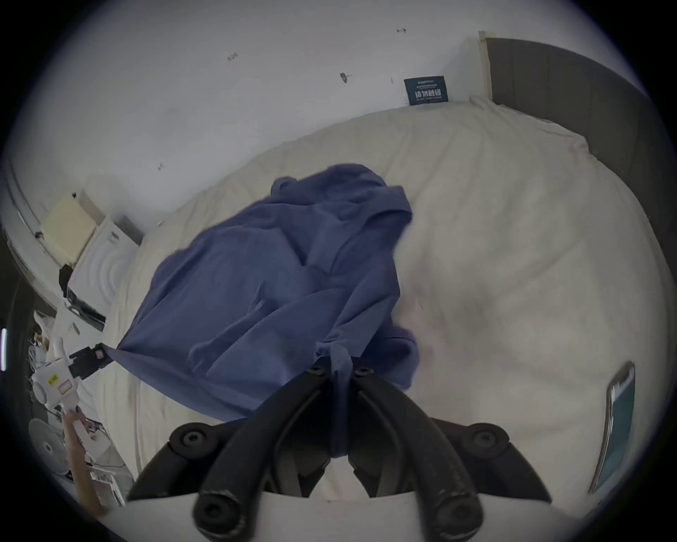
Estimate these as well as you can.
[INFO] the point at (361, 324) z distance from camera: 6 in
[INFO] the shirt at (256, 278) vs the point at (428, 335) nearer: the point at (428, 335)
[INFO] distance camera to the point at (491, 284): 6 in
